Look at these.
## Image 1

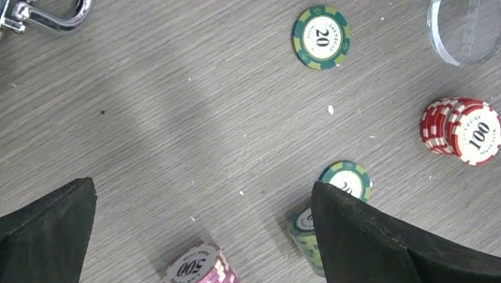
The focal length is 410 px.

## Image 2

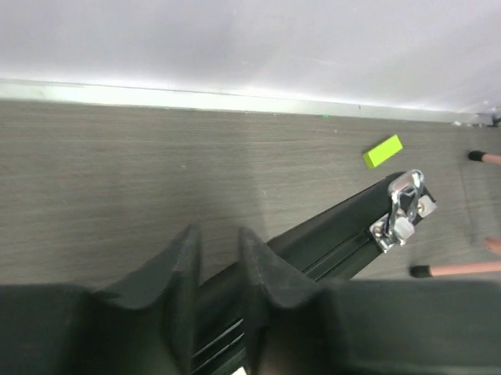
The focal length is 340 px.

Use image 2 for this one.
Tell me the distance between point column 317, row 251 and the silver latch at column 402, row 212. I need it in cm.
Roughly 5.0 cm
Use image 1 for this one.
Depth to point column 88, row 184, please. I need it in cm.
Roughly 13.7 cm
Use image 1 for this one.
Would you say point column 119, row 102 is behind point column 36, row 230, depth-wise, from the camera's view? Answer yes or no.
Yes
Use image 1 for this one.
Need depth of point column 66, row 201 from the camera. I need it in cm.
Roughly 11.4 cm
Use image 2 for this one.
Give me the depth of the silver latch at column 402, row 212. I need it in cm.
Roughly 17.8 cm
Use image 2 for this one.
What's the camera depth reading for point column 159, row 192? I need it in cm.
Roughly 37.7 cm
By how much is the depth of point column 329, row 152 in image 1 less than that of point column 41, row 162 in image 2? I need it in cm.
4.8 cm
